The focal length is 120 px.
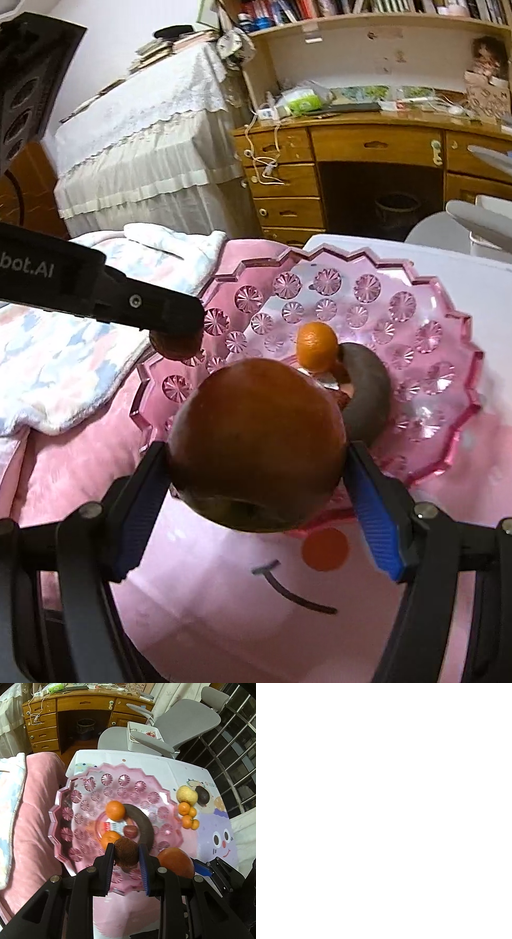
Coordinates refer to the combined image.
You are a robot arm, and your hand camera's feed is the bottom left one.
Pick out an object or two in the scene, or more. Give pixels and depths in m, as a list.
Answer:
- pink tray [60,809]: 0.209 m
- brown fruit [126,852]: 0.113 m

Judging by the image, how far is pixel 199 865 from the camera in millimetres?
148

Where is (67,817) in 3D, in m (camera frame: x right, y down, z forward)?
(-0.121, 0.013, 0.222)

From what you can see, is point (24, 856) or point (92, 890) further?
point (24, 856)

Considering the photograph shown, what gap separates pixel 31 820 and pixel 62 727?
113.6cm

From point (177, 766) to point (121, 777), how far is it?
1.021ft

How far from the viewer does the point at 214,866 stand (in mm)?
138

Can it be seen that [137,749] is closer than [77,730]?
Yes

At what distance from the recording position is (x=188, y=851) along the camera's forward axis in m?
0.317

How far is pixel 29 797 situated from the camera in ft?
1.198

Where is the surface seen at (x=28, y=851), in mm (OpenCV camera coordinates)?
(-347, 135, 299)

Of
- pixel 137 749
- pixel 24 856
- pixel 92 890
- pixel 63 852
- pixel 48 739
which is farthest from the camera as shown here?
pixel 48 739

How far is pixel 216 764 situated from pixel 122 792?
0.735 metres

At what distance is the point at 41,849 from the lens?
34.7 centimetres

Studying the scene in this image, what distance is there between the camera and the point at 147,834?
0.256m

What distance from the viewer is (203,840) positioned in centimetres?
35.1

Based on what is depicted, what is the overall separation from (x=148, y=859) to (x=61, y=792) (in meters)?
0.206

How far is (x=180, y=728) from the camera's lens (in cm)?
55.4
